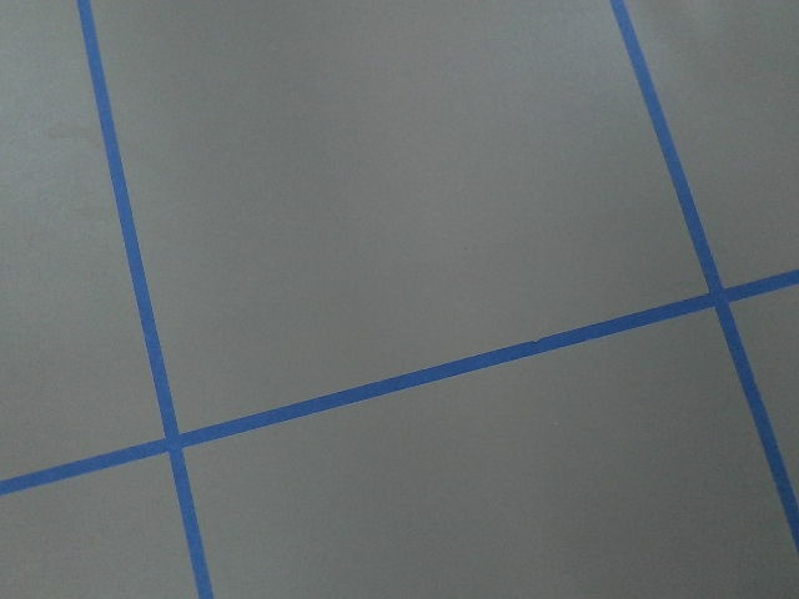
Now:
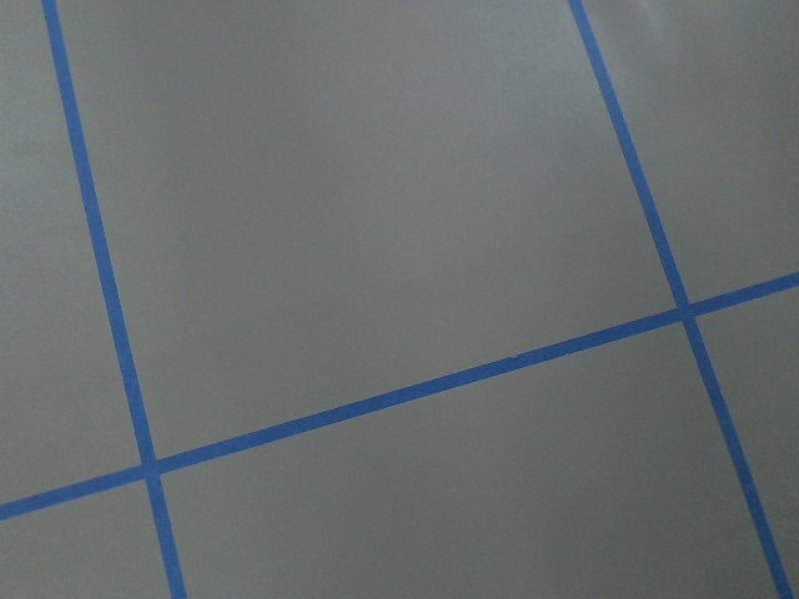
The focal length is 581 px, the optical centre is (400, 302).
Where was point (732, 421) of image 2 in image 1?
[766, 411]
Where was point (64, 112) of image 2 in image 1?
[95, 95]
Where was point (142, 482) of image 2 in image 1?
[166, 454]
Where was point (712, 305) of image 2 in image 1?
[747, 290]
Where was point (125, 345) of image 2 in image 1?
[151, 322]
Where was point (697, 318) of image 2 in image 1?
[731, 304]
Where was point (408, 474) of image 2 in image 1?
[426, 456]
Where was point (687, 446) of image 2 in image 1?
[716, 436]
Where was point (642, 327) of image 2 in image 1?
[671, 312]
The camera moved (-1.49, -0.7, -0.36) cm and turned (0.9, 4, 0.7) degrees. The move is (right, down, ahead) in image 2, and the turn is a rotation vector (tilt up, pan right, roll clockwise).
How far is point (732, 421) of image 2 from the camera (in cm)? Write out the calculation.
In image 1: (766, 411)
Lens distortion: small
With the camera's turn undone = (766, 411) rotated by (-0.9, -4, -0.7) degrees = (714, 412)
Disparity in x = 714 - 732 = -18 px
Pixels from centre = 714 - 400 = 314 px
Depth = (focal length · move right - pixels from centre · move ahead) / disparity = (581 · (-1.49) - 314 · (-0.36)) / (-18) = (-865.69 - (-113.04)) / (-18) = -752.65 / (-18) = 41.8 cm
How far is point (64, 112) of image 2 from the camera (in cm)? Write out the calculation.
In image 1: (95, 95)
Lens distortion: small
With the camera's turn undone = (95, 95) rotated by (-0.9, -4, -0.7) degrees = (41, 101)
Disparity in x = 41 - 64 = -23 px
Pixels from centre = 41 - 400 = -359 px
Depth = (focal length · move right - pixels from centre · move ahead) / disparity = (581 · (-1.49) - (-359) · (-0.36)) / (-23) = (-865.69 - 129.24) / (-23) = -994.93 / (-23) = 43.3 cm
